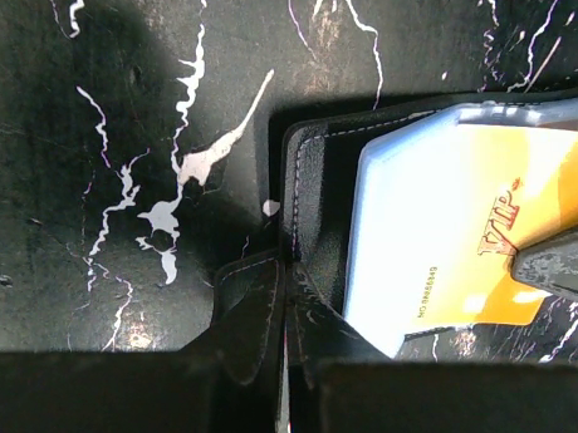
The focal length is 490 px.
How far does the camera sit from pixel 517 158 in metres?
0.158

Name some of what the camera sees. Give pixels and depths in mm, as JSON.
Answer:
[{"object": "orange-gold credit card", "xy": [515, 221], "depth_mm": 171}]

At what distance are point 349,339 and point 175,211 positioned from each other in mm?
62

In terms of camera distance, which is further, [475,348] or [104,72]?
[475,348]

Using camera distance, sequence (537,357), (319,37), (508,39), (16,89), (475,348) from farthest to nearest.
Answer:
(537,357), (475,348), (508,39), (319,37), (16,89)

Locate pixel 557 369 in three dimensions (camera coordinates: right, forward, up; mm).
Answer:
(19, 34, -11)

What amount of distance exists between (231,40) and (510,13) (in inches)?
3.41

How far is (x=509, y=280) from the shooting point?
186 mm

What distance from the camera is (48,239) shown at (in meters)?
0.116

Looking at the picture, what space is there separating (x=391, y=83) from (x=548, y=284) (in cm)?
9.7

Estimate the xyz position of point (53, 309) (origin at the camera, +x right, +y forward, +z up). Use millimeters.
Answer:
(-61, 127, -24)

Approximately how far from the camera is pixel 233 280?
143mm

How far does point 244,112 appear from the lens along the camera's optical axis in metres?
0.122

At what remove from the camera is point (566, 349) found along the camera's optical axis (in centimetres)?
28.4

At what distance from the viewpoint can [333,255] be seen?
0.156 metres

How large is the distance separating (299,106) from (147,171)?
0.042m

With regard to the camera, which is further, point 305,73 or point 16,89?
point 305,73

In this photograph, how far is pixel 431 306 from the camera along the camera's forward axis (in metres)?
0.187
